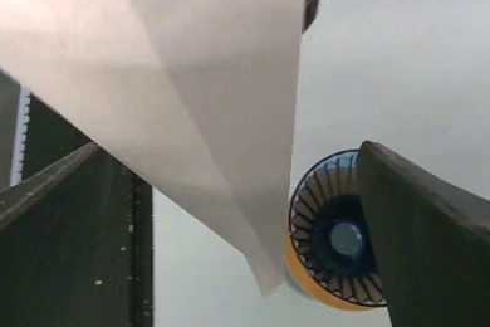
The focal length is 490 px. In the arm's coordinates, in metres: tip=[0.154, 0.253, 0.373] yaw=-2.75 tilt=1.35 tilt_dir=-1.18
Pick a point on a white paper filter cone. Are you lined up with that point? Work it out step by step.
White paper filter cone: pixel (143, 9)
Spot straight below the gripper: (232, 152)
Gap right in the picture ≈ -0.017 m
Gap up in the picture ≈ 0.001 m
Picture right, in the arm's axes = (cos(yaw), sin(yaw)) = (cos(-2.75), sin(-2.75)) = (-0.924, -0.382)
Picture up, in the arm's axes = (-sin(yaw), cos(yaw)) = (0.382, -0.924)
Move = gap right × picture right + gap up × picture up = -0.017 × (-0.924, -0.382) + 0.001 × (0.382, -0.924) = (0.016, 0.006) m
Goal = tip + move = (0.154, 0.253) + (0.016, 0.006) = (0.170, 0.259) m
Distance to move = √(0.016² + 0.006²) = 0.017 m
Lined up (within 0.02 m)? 0.017 < 0.02, so yes
